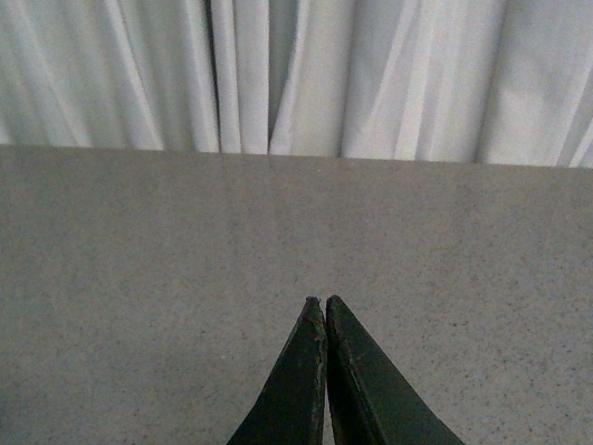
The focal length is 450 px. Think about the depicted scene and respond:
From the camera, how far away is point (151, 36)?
0.578 metres

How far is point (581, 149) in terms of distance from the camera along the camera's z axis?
0.564m

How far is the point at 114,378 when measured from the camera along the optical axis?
0.339 meters

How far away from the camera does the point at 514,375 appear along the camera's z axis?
33.6 centimetres

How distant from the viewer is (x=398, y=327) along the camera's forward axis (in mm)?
376

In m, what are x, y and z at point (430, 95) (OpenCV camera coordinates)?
(0.169, -0.160, 0.558)

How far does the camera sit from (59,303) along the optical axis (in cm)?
40.4

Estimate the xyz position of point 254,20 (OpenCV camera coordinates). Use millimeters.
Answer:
(-49, -235, 509)

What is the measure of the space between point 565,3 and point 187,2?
1.354ft

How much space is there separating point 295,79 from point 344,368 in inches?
20.48

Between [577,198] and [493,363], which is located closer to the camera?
[493,363]

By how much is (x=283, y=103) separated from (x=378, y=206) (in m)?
0.187

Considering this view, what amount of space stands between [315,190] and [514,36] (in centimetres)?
28.7

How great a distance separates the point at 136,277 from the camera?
1.416ft

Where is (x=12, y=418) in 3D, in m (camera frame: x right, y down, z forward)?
(-0.202, 0.139, 0.313)

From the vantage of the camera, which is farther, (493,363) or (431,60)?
(431,60)

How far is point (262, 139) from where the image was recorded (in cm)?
62.0

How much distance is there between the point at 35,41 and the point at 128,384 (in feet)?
1.610

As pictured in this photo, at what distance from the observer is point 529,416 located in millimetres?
310

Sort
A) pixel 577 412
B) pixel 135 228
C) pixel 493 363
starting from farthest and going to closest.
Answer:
pixel 135 228 → pixel 493 363 → pixel 577 412

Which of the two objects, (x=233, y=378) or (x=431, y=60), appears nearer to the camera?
(x=233, y=378)

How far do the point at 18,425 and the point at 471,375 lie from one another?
0.329m

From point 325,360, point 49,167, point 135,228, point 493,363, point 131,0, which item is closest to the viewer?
point 325,360
